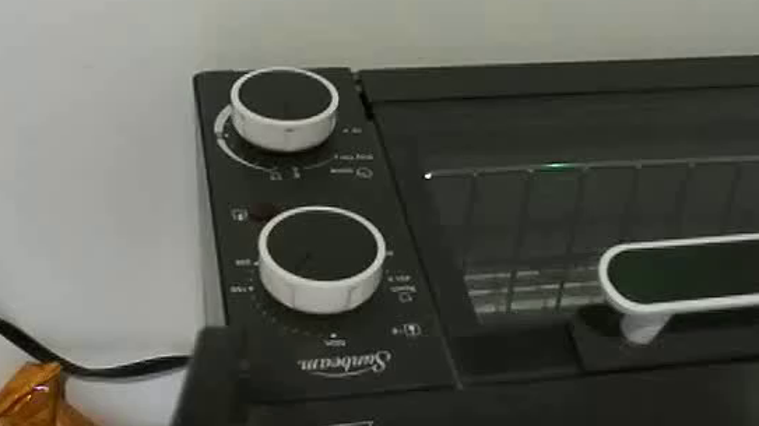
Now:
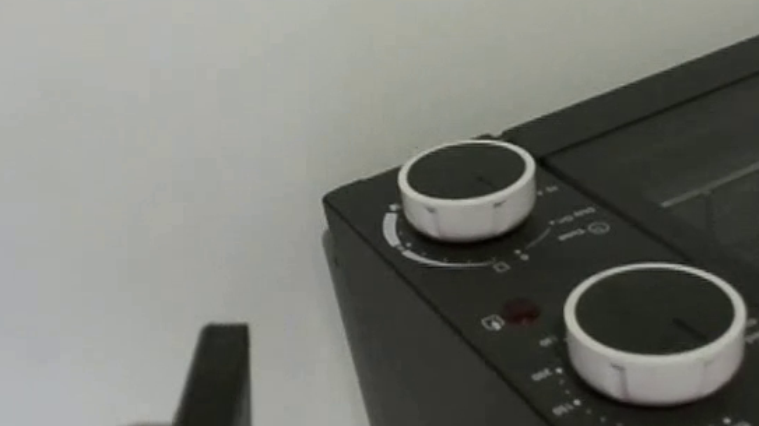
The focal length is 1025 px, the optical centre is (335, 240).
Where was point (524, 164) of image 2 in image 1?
[329, 104]
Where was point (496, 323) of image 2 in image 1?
[242, 215]
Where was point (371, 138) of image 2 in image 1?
[258, 40]
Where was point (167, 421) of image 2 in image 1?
[42, 200]
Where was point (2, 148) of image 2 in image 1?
out of view
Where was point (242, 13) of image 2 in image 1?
out of view
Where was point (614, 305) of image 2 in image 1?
[300, 232]
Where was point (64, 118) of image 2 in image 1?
out of view
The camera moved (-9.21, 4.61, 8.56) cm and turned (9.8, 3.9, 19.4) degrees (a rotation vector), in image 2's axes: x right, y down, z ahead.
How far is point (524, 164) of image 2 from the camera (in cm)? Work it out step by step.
In image 1: (329, 104)
Lens distortion: small
Without the rotation = (329, 104) rotated by (-9.8, -3.9, -19.4) degrees = (245, 298)
Shift in x = 245 − 524 = -279 px
Pixels from centre = 245 − 335 = -90 px
Depth = (focal length × move right − pixels from centre × move ahead) ÷ shift = (1025 × (-9.21) − (-90) × 8.56) ÷ (-279) = (-9440.25 − (-770.4)) ÷ (-279) = -8669.85 ÷ (-279) = 31.1 cm
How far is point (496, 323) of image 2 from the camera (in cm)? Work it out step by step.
In image 1: (242, 215)
Lens distortion: small
Without the rotation = (242, 215) rotated by (-9.8, -3.9, -19.4) degrees = (197, 434)
Shift in x = 197 − 496 = -299 px
Pixels from centre = 197 − 335 = -138 px
Depth = (focal length × move right − pixels from centre × move ahead) ÷ shift = (1025 × (-9.21) − (-138) × 8.56) ÷ (-299) = (-9440.25 − (-1181.28)) ÷ (-299) = -8258.97 ÷ (-299) = 27.6 cm
